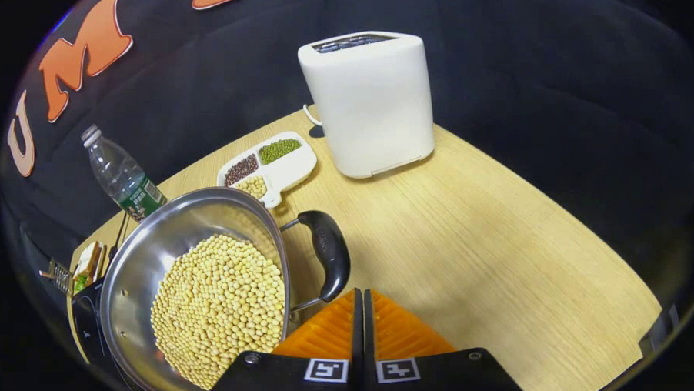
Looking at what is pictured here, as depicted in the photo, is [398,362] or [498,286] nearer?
[398,362]

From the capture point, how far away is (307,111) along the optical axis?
45.1 centimetres

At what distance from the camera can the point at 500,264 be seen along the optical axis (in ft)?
0.520

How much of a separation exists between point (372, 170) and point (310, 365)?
8.18 inches

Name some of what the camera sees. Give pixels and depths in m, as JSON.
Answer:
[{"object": "wooden table", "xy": [482, 250], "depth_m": 0.172}, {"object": "white toaster", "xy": [371, 100], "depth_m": 0.194}, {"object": "pot", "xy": [205, 296], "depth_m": 0.194}]

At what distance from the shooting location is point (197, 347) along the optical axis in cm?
15.0

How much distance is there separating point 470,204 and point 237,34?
0.557 m

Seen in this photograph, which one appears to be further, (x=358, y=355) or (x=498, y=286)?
(x=498, y=286)

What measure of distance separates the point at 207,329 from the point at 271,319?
0.075m

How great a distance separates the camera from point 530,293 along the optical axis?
0.433ft

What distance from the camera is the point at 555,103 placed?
385mm

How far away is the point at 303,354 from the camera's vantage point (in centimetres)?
7.8

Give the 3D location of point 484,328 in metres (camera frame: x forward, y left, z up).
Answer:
(0.128, -0.093, -0.106)

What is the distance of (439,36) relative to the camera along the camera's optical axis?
44.8cm

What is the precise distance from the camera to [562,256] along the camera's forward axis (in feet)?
0.458

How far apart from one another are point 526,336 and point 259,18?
680mm

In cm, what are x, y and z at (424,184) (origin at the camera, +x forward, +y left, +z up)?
(24.1, -7.8, 1.3)

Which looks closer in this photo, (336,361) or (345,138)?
(336,361)
